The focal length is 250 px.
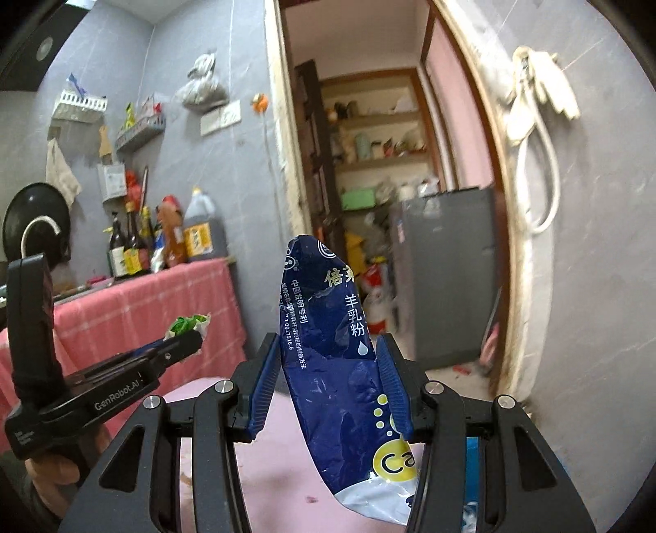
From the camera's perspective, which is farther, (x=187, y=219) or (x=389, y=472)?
(x=187, y=219)

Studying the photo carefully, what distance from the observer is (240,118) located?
0.693 metres

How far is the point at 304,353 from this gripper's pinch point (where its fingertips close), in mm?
17

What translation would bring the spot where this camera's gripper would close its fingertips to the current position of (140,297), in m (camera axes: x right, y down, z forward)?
(-0.373, 0.013, 0.279)

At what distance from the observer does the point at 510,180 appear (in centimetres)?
58.5

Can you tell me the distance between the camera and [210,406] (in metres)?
0.067

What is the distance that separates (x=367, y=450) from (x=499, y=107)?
3.003ft

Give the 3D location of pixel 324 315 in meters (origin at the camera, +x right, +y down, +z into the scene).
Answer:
(-0.001, 0.021, 0.123)

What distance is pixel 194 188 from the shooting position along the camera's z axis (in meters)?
0.727

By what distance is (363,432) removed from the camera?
91 millimetres

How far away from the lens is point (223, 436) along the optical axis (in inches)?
2.19

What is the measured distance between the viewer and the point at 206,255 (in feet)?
2.377

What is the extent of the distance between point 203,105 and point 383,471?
98.4 cm

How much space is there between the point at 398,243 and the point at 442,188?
2.647 feet

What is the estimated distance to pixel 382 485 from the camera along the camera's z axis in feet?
0.239

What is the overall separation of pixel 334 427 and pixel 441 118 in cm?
200.7

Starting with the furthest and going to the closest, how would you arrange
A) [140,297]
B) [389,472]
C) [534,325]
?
1. [534,325]
2. [140,297]
3. [389,472]

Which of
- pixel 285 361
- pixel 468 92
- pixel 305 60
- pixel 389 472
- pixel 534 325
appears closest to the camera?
pixel 389 472

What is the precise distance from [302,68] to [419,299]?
167.7 cm

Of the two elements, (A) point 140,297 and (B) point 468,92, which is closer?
(A) point 140,297

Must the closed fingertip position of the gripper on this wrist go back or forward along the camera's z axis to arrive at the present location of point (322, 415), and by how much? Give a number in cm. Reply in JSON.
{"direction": "back", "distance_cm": 3.0}

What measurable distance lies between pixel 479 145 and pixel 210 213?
1.298m

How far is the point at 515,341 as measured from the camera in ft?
2.200

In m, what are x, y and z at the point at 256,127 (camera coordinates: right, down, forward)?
(-0.221, -0.471, 0.696)

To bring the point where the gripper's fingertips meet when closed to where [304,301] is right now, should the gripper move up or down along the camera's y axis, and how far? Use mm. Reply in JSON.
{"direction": "up", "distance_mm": 22}

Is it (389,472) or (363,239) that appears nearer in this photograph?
(389,472)

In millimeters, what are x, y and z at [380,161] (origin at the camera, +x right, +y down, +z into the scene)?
(433, -879, 1818)
